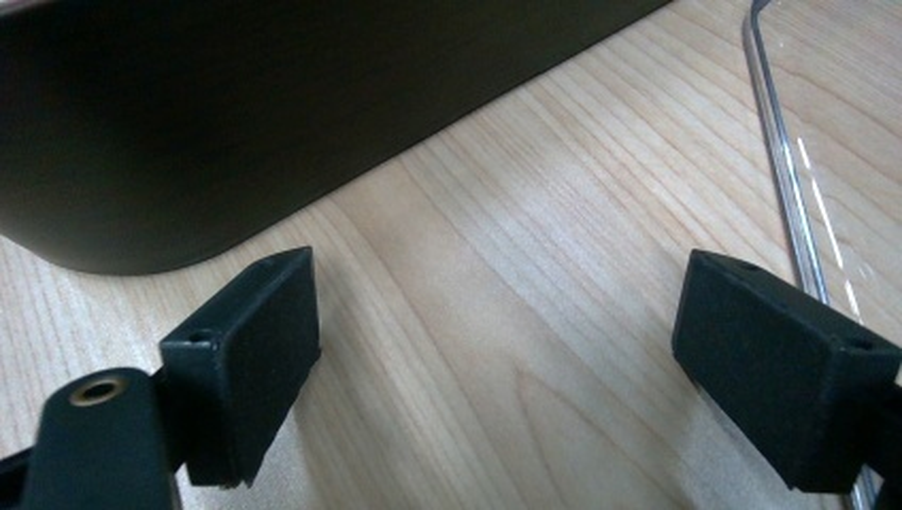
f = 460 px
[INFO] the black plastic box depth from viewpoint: 0.076m
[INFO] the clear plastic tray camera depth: 0.140m
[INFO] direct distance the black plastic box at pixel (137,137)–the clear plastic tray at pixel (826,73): 0.182m
